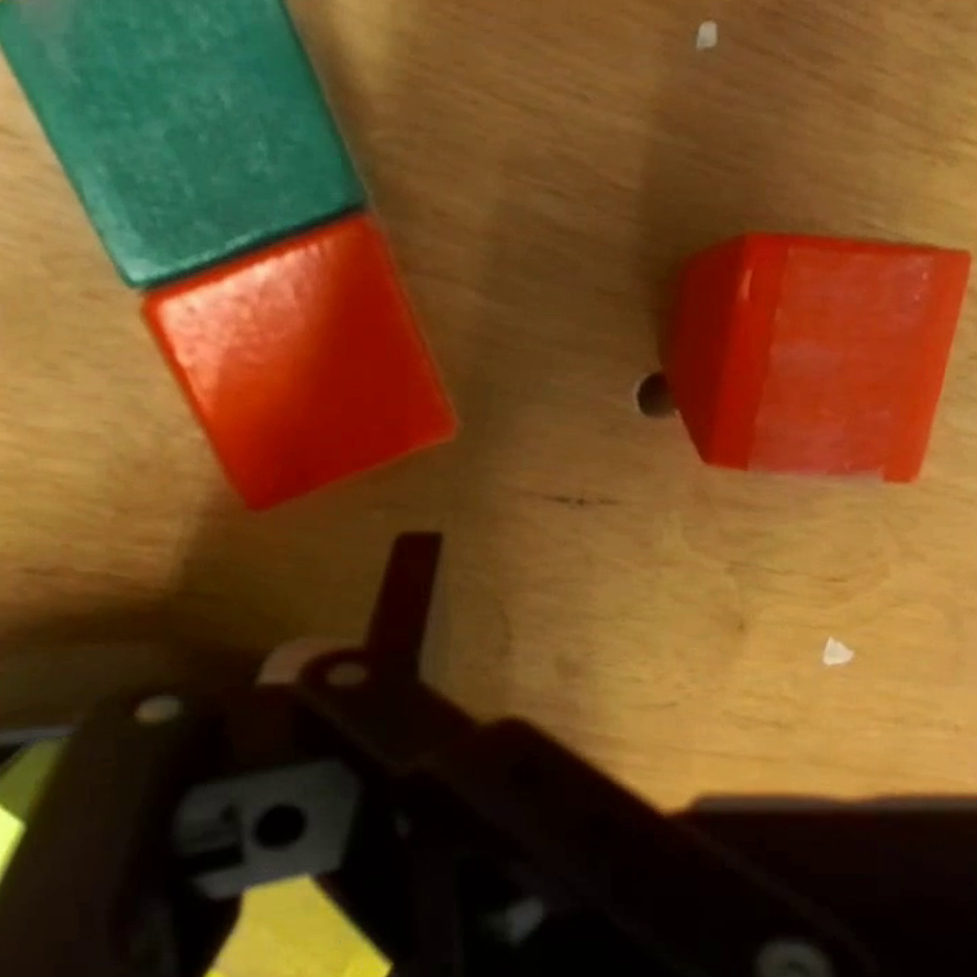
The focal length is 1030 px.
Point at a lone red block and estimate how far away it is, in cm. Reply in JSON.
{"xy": [851, 357], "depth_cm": 16.0}
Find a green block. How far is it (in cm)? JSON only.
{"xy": [186, 126], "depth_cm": 14.1}
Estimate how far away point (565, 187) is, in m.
0.183
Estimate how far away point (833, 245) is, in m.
0.154
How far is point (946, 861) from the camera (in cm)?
8.8
